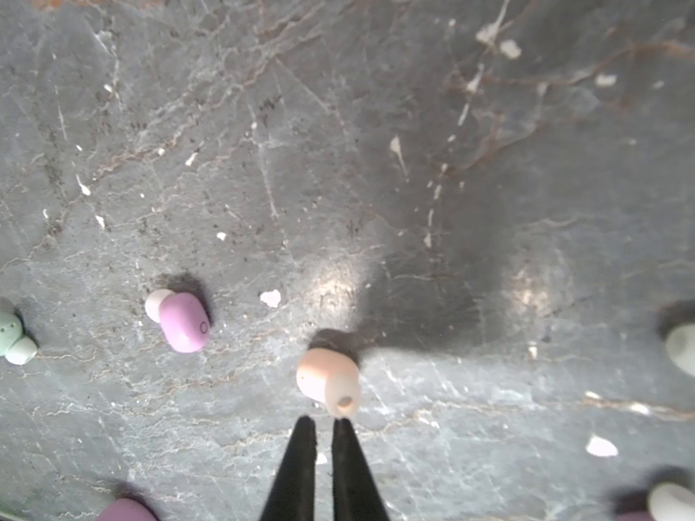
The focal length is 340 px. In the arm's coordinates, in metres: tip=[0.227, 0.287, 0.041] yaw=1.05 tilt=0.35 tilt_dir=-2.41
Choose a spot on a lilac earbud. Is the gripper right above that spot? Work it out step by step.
Lilac earbud: pixel (172, 309)
Going straight down, the gripper lands at: (335, 397)
Gap right in the image ≈ -0.063 m
Gap up in the image ≈ 0.015 m
Image right, in the arm's axes = (cos(yaw), sin(yaw)) = (cos(1.05), sin(1.05)) = (0.498, 0.867)
Image up, in the arm's axes = (-sin(yaw), cos(yaw)) = (-0.867, 0.498)
Move = gap right · image right + gap up · image up = -0.063 · (0.498, 0.867) + 0.015 · (-0.867, 0.498) = (-0.044, -0.047) m
Goal = tip + move = (0.227, 0.287) + (-0.044, -0.047) = (0.183, 0.240) m
Distance to move = √((-0.044)² + (-0.047)²) = 0.064 m
Lined up (within 0.02 m)? 0.064 ≥ 0.02, so no
